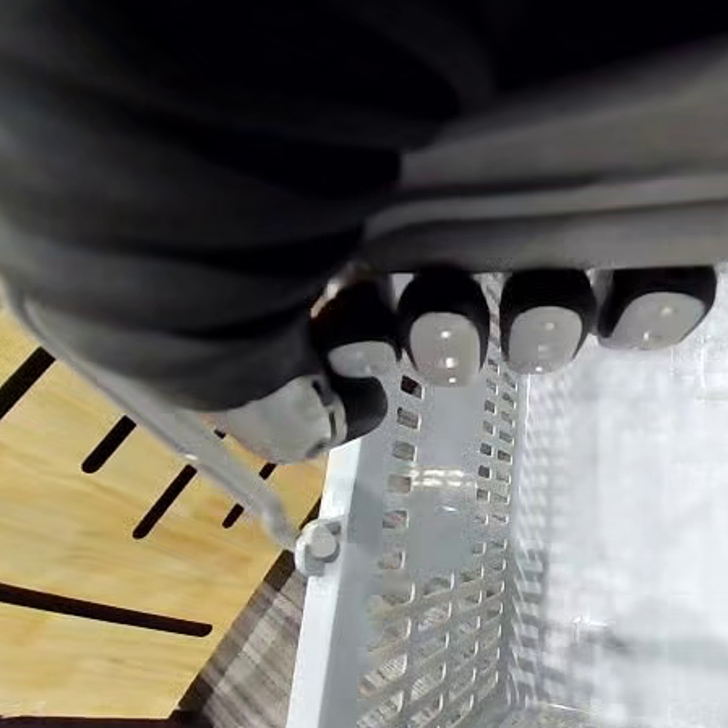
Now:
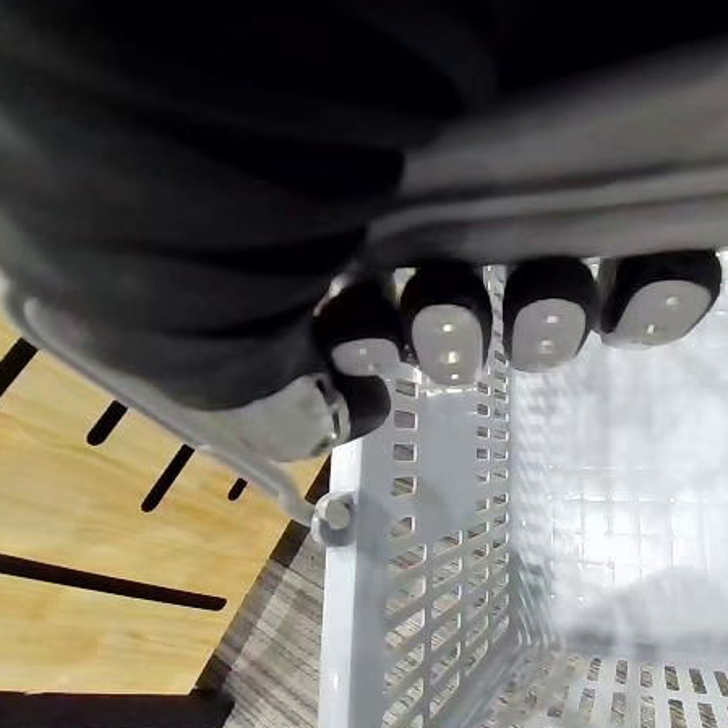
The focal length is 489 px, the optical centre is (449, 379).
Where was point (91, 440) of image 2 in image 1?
[86, 467]
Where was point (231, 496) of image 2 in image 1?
[225, 524]
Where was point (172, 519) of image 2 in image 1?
[162, 546]
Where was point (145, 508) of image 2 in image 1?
[136, 535]
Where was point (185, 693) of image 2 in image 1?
[165, 716]
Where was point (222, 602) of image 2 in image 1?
[208, 628]
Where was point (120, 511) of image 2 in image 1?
[110, 538]
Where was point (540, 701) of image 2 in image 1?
out of view
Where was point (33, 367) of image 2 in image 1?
[31, 395]
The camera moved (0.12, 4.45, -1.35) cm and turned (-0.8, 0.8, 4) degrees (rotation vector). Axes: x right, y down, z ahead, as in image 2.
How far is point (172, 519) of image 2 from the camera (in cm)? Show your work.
In image 1: (162, 546)
Lens distortion: small
Without the rotation = (162, 546) rotated by (0.8, -0.8, -4) degrees = (166, 560)
Disparity in y = 560 − 519 = 41 px
Pixels from centre = 560 − 379 = 181 px
Depth = (focal length × move down − pixels from centre × move ahead) / disparity = (489 × 4.45 − 181 × (-1.35)) / 41 = (2176.05 − (-244.35)) / 41 = 2420.4 / 41 = 59.0 cm
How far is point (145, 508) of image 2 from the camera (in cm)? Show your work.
In image 1: (136, 535)
Lens distortion: small
Without the rotation = (136, 535) rotated by (0.8, -0.8, -4) degrees = (139, 551)
Disparity in y = 551 − 508 = 43 px
Pixels from centre = 551 − 379 = 172 px
Depth = (focal length × move down − pixels from centre × move ahead) / disparity = (489 × 4.45 − 172 × (-1.35)) / 43 = (2176.05 − (-232.2)) / 43 = 2408.25 / 43 = 56.0 cm
